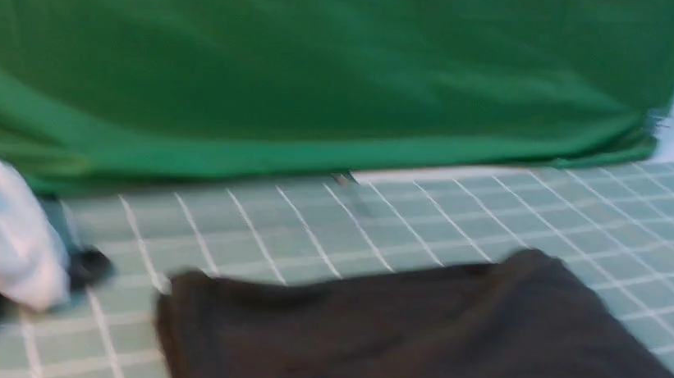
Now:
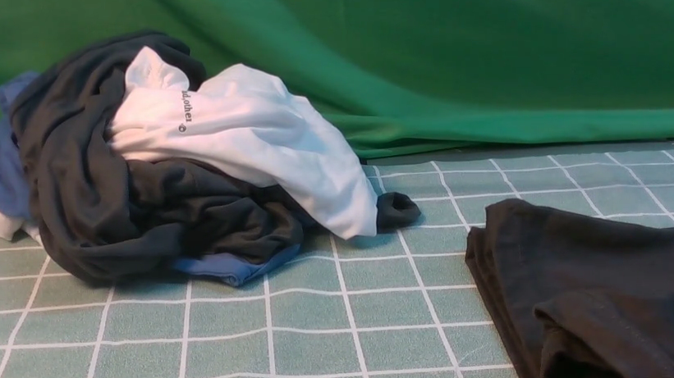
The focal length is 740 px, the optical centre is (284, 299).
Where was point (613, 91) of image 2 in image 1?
[285, 126]
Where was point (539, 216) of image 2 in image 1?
[214, 285]
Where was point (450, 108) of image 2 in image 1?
[138, 138]
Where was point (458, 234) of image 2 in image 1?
[146, 288]
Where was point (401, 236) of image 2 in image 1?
[92, 295]
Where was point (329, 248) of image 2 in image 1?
[18, 316]
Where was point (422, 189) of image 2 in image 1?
[113, 235]
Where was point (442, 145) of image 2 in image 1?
[131, 176]
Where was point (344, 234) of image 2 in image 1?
[33, 306]
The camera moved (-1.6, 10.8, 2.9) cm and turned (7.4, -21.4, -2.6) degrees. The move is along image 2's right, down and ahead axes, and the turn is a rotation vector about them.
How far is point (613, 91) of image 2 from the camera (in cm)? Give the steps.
Same point in image 1: (285, 126)
Lens distortion: small
Corrected for the turn = (285, 126) rotated by (-7.4, 21.4, 2.6) degrees = (578, 223)
Disparity in y = 223 - 91 = 132 px
Pixels from centre = 223 - 299 = -76 px
Depth = (focal length * move down - pixels from centre * move ahead) / disparity = (740 * 10.8 - (-76) * 2.9) / 132 = (7992 - (-220.4)) / 132 = 8212.4 / 132 = 62.2 cm
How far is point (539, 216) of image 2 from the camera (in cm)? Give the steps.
Same point in image 1: (214, 285)
Lens distortion: small
Corrected for the turn = (214, 285) rotated by (-7.4, 21.4, 2.6) degrees = (495, 386)
Disparity in y = 386 - 216 = 170 px
Pixels from centre = 386 - 299 = 87 px
Depth = (focal length * move down - pixels from centre * move ahead) / disparity = (740 * 10.8 - 87 * 2.9) / 170 = (7992 - 252.3) / 170 = 7739.7 / 170 = 45.5 cm
